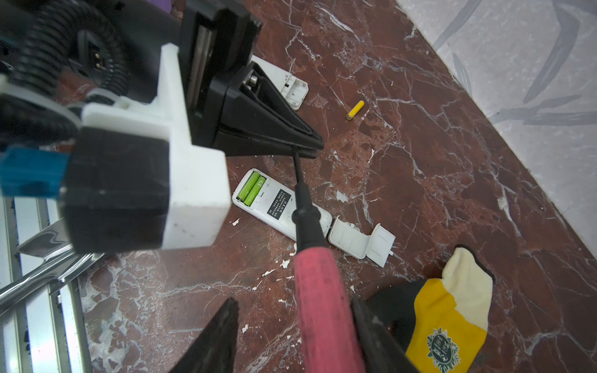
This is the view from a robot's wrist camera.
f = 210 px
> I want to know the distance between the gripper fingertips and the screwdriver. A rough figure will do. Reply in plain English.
About 3 cm from the screwdriver.
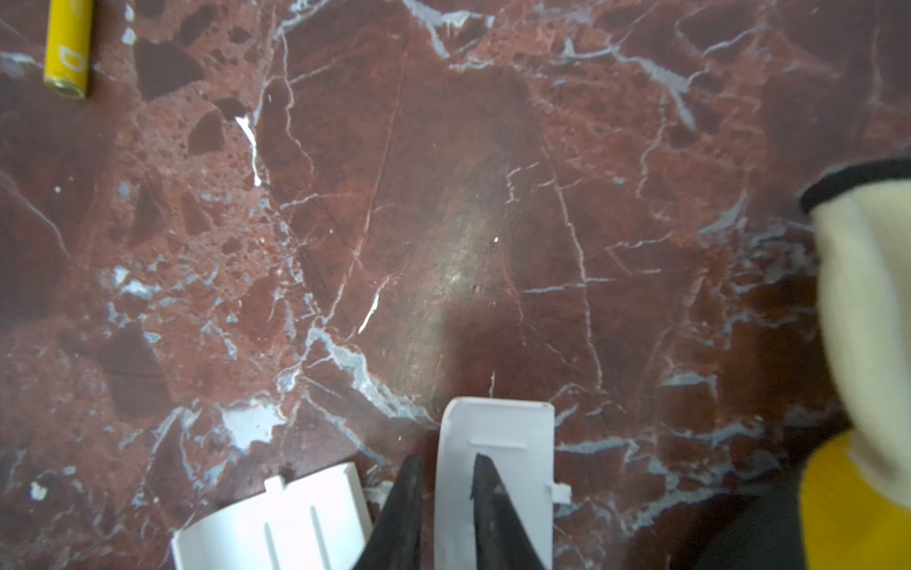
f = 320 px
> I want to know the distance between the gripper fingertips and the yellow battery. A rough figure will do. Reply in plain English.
About 19 cm from the yellow battery.
